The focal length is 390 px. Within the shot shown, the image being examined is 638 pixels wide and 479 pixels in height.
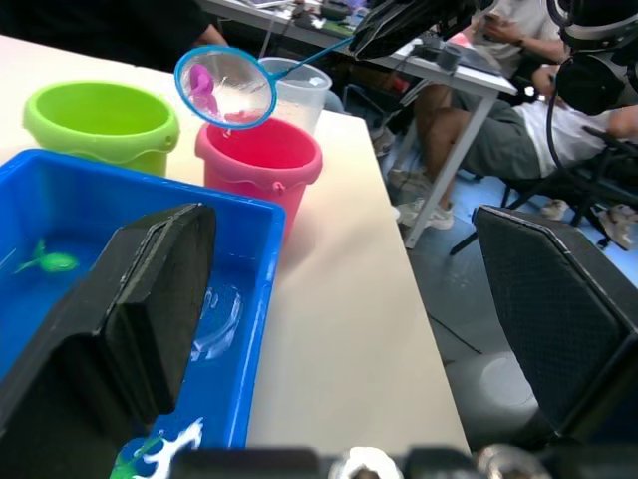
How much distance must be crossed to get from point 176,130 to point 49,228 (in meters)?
0.121

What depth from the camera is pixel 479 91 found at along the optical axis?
3.500ft

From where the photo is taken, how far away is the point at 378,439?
0.845 feet

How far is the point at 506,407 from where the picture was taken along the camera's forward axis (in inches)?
13.89

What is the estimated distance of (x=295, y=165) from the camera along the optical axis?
0.369 metres

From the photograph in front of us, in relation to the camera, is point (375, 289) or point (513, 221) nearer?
point (513, 221)

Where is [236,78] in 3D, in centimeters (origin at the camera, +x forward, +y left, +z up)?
(30.7, 6.4, 12.7)

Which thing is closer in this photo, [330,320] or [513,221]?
[513,221]

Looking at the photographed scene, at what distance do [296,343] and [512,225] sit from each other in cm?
23.9

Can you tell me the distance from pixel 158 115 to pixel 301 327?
8.71 inches

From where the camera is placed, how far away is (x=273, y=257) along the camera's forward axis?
26.0 centimetres

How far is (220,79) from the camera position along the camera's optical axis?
305 mm

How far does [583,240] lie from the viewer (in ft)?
0.230

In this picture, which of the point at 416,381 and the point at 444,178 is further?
the point at 444,178

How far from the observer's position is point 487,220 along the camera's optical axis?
0.303 ft

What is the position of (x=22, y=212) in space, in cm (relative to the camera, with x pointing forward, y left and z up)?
(27.0, 20.6, 1.9)

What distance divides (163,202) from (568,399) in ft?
0.900

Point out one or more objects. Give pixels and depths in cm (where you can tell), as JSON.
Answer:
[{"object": "clear cup", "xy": [304, 94]}, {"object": "person", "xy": [497, 119], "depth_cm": 131.8}]
